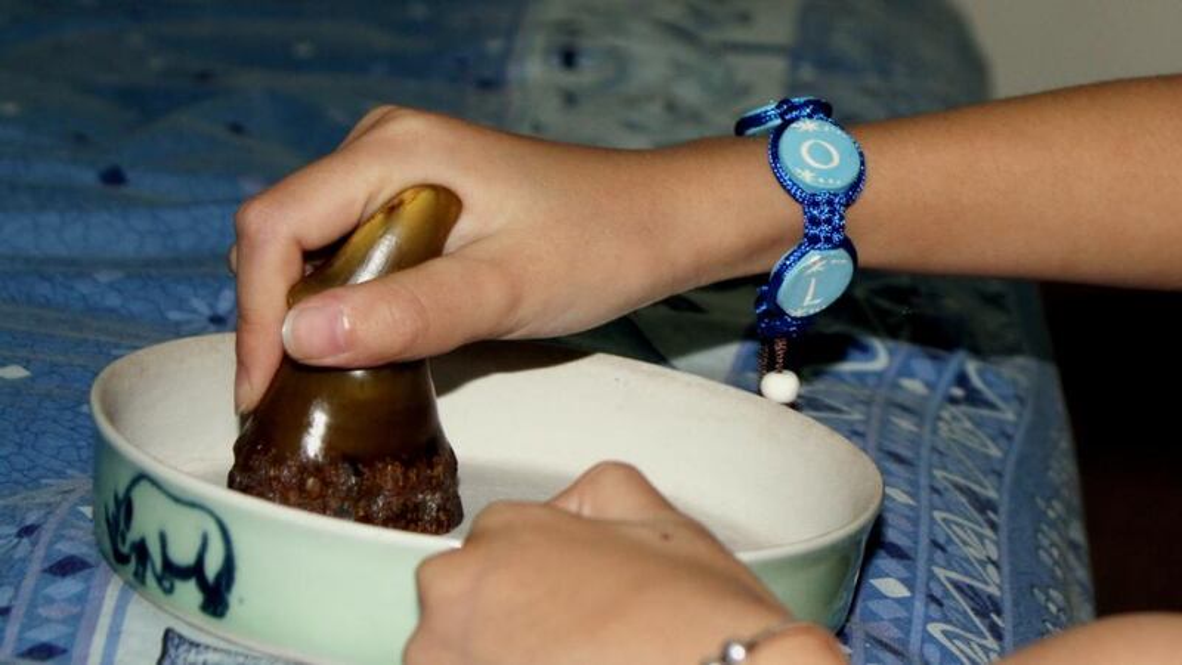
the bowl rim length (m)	0.158
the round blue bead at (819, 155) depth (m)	0.756
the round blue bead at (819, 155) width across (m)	0.022
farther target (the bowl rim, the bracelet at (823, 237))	bracelet
